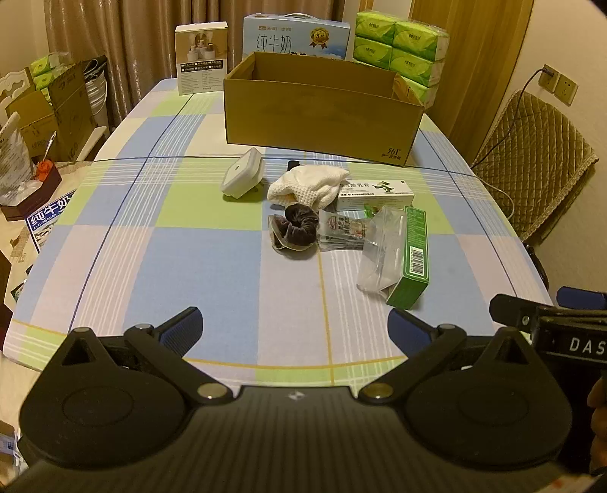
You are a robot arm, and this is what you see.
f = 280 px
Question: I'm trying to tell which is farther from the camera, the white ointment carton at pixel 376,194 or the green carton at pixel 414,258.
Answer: The white ointment carton

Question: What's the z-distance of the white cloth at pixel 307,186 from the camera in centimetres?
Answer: 36.7 centimetres

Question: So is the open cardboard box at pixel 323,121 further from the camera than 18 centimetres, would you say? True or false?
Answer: True

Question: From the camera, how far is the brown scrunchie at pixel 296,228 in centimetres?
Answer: 33.9 centimetres

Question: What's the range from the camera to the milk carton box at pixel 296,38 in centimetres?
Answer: 58.4 centimetres

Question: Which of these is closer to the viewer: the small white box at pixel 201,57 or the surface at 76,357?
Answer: The surface at 76,357

